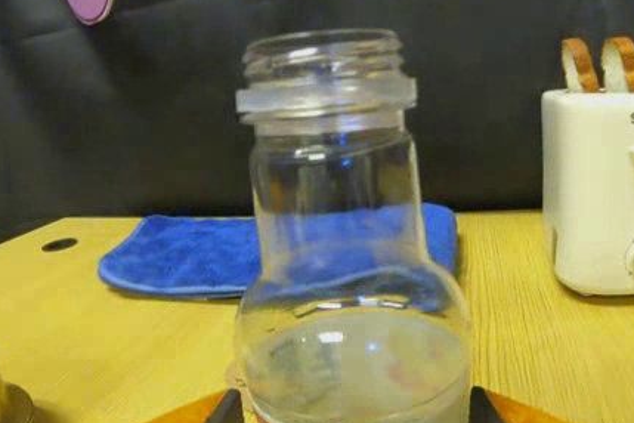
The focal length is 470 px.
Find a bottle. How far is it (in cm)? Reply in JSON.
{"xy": [355, 320], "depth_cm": 9.4}
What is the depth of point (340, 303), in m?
0.10
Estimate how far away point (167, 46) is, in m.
0.55
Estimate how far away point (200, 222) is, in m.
0.52
